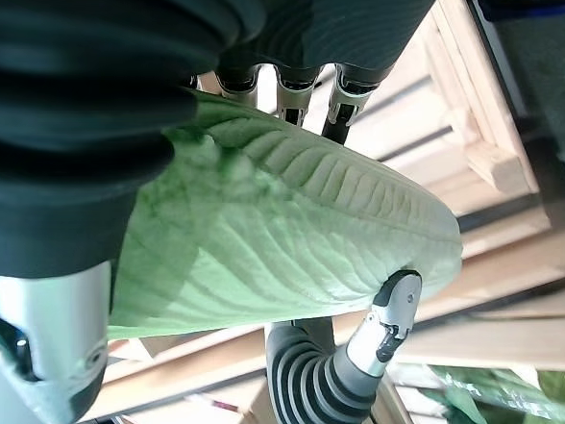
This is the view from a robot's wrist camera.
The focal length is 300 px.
Of the surface at column 461, row 43 and the surface at column 180, row 227, the one sitting further away is the surface at column 461, row 43.
Seen from the camera, the surface at column 454, row 326 lies at a depth of 37.8 centimetres.
The distance separating the surface at column 375, row 239 and the surface at column 195, row 248 is roughly 6.9 centimetres.
